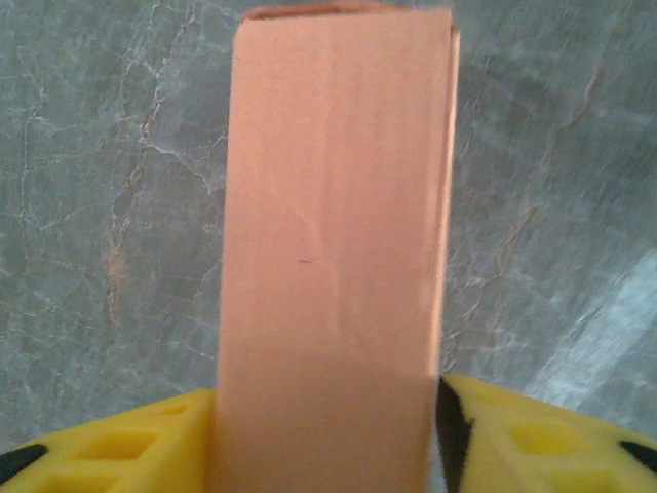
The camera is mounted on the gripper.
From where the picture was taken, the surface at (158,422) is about 7 centimeters away.
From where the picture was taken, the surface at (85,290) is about 20 centimeters away.
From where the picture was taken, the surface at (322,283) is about 8 centimeters away.
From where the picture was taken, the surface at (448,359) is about 17 centimeters away.
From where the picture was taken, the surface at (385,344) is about 7 centimeters away.
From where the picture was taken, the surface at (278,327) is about 8 centimeters away.
